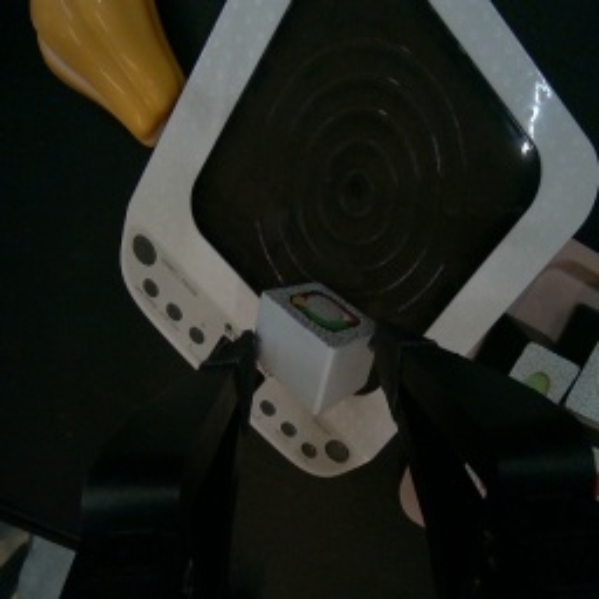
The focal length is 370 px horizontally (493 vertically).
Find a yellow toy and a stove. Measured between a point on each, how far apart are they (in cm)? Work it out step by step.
Yellow toy: pixel (104, 59), depth ≈ 16.5 cm
Stove: pixel (188, 160), depth ≈ 18.8 cm
Gap across the image ≈ 4.3 cm
Depth gap = 18.8 - 16.5 = 2.3 cm
Total distance = √(gap across the image² + depth gap²) = √(4.3² + 2.3²) = 4.9 cm
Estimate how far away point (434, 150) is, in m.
0.17
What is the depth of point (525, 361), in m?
0.18
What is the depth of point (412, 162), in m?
0.18
